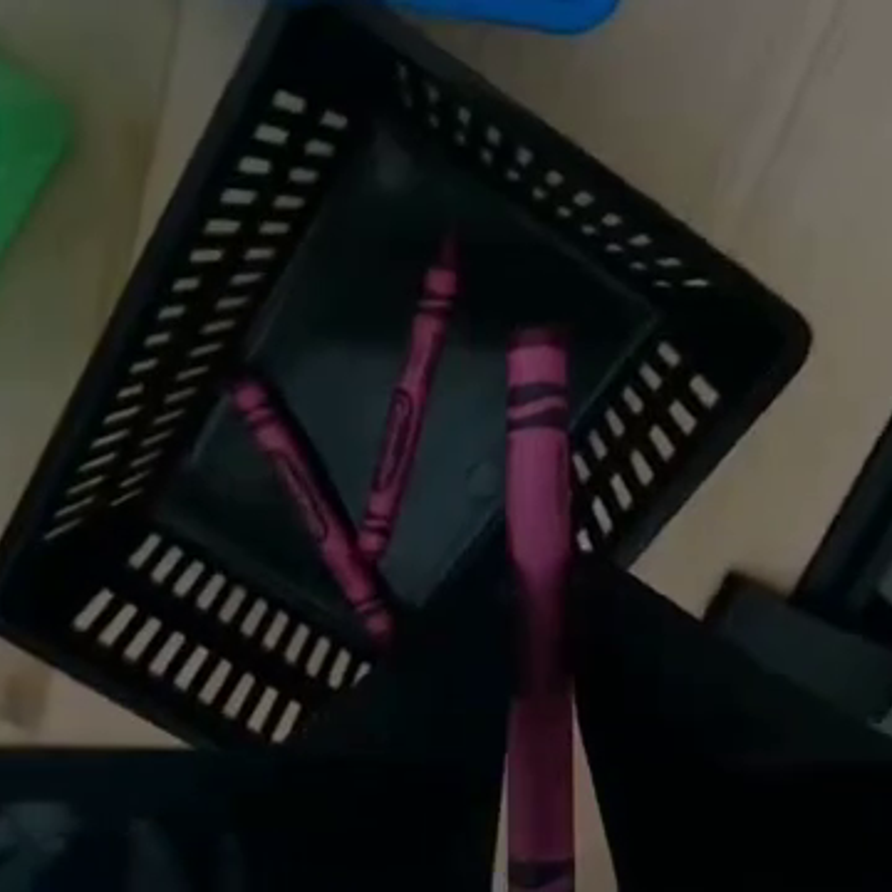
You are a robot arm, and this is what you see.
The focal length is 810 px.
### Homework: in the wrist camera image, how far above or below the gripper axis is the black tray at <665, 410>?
up 0.4 cm

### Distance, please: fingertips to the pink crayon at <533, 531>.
1.4 cm

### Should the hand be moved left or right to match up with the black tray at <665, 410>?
right

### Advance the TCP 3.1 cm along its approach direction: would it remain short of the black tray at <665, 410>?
yes

